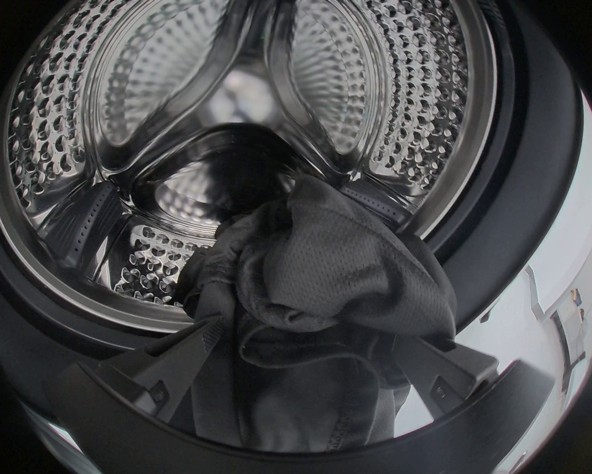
Query: What's the z-distance of pixel (226, 207) from the camera, in centimeters?
Result: 28.3 cm
Query: Depth ordering question: pixel (161, 148) in front of pixel (332, 121) relative to the camera? True or false?
Result: True
Query: Quick sanity check: pixel (258, 103) more than 9 cm out from the camera? True or false?
Result: True
Query: Tell me the distance between pixel (226, 207) and pixel (213, 137). Report lengths in centimeters.
Result: 13.1 cm
Query: Depth estimate for pixel (213, 137), please. Report lengths in centimeters.
Result: 18.1 cm
Query: I'm checking: pixel (255, 164) further than 20 cm from the camera? True or false?
Result: True
Query: Tell me how far into the scene pixel (206, 112) sits, measured from the camera. Report lengths in centimeters.
Result: 15.2 cm
Query: Give me the direct distance from pixel (258, 103) to pixel (332, 121). Report lengths in centimeters.
Result: 13.4 cm
